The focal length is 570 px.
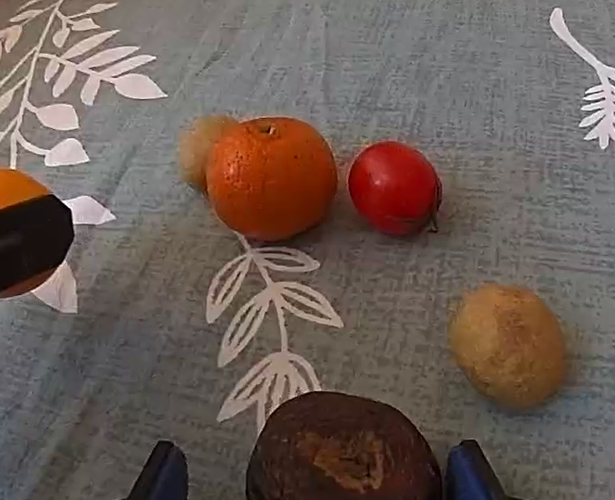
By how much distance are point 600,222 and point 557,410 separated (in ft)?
0.22

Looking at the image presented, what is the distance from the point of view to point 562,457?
11.5cm

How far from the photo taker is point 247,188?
0.16 meters

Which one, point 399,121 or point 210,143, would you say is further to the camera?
point 399,121

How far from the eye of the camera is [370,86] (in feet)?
0.75

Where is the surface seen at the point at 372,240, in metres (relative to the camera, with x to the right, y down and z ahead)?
(0.019, -0.003, 0.171)

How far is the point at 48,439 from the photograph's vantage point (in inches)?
5.52

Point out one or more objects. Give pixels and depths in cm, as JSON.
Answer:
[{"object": "dark wrinkled fruit", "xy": [344, 493], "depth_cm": 10.1}]

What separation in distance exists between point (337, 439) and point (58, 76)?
10.91 inches

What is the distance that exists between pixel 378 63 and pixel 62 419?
0.19 m

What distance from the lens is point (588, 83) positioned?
20.8 centimetres

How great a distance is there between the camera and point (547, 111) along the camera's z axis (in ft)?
0.65

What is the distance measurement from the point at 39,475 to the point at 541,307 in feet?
0.44

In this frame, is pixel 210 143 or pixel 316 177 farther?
pixel 210 143

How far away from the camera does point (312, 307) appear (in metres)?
0.16

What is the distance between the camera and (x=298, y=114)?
0.731 feet

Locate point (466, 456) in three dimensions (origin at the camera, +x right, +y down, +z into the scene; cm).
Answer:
(3.2, 4.1, 10.5)

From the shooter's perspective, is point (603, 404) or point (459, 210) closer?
point (603, 404)
